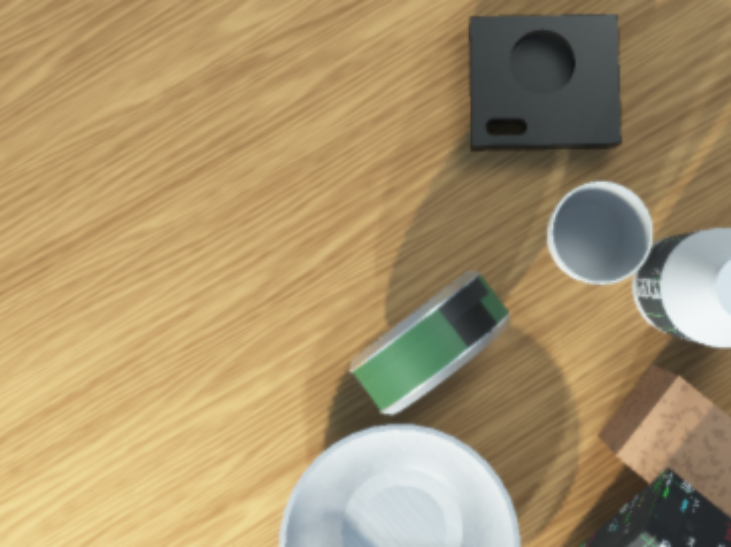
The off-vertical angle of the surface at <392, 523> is 90°.
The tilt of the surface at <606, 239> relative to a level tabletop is 0°.
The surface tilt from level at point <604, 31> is 0°.
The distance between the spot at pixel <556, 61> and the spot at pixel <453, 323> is 17.1cm.
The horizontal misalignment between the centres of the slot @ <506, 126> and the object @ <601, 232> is 7.5cm.
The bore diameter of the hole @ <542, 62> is 3.6cm.
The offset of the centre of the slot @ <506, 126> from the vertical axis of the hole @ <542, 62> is 4.1cm.
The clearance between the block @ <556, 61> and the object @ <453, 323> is 6.9cm.
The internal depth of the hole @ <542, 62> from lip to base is 1.7cm.
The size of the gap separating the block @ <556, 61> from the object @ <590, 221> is 2.5cm.
